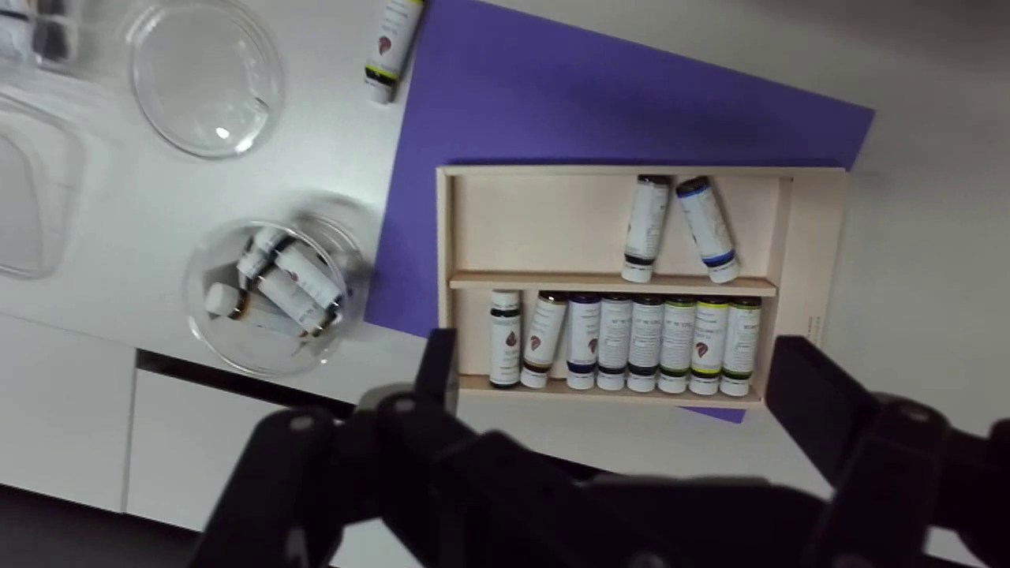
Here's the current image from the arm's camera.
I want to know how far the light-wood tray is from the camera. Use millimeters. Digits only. 446
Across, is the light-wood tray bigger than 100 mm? Yes
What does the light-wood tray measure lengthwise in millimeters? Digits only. 289
